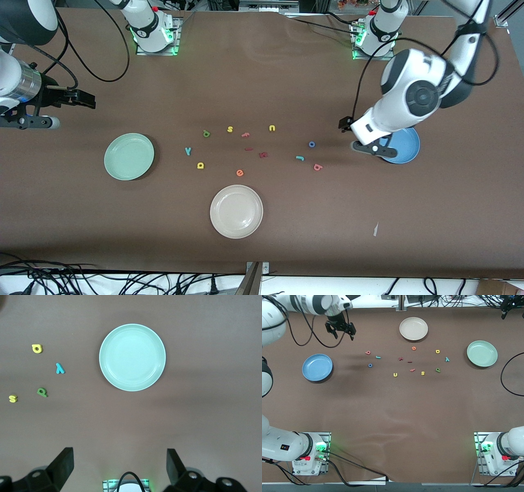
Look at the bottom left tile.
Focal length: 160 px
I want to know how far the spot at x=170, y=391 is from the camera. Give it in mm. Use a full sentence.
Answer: The distance from the camera to the spot at x=170, y=391 is 539 mm.
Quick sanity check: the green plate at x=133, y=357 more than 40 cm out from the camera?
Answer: Yes
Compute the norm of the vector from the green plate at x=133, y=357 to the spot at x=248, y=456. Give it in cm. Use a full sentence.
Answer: A string stretched from the green plate at x=133, y=357 to the spot at x=248, y=456 would measure 62.7 cm.
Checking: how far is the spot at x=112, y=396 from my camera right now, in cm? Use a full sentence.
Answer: The camera sees the spot at x=112, y=396 at a depth of 53.6 cm.
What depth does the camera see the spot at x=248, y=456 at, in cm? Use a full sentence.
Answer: Along the camera's viewing axis, the spot at x=248, y=456 is 65.0 cm out.
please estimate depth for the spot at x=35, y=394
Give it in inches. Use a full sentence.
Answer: Seen from the camera, the spot at x=35, y=394 lies at a depth of 20.6 in.
